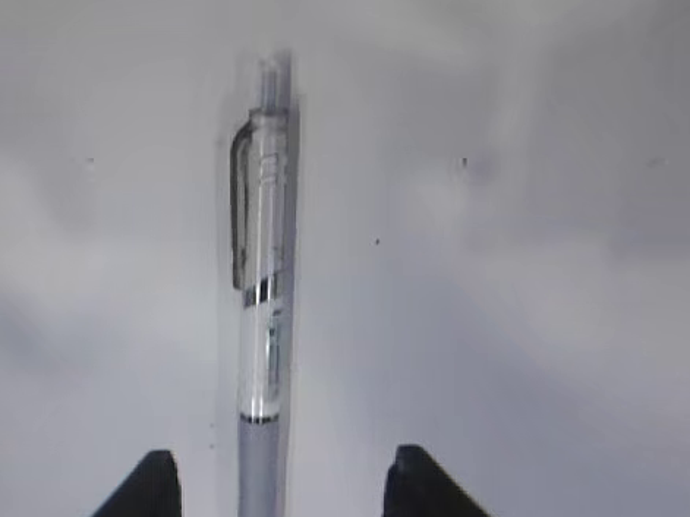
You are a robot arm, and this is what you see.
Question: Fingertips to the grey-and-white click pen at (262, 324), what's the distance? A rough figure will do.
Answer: 9 cm

